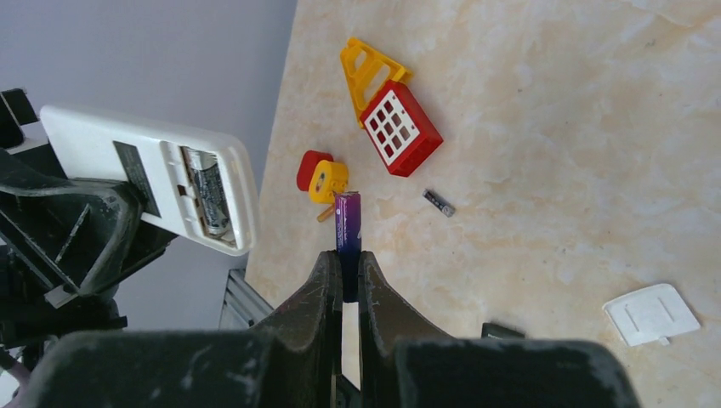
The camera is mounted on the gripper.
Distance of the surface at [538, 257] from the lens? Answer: 33.0cm or so.
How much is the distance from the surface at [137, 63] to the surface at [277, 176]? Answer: roughly 28.0cm
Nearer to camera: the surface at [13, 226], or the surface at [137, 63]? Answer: The surface at [13, 226].
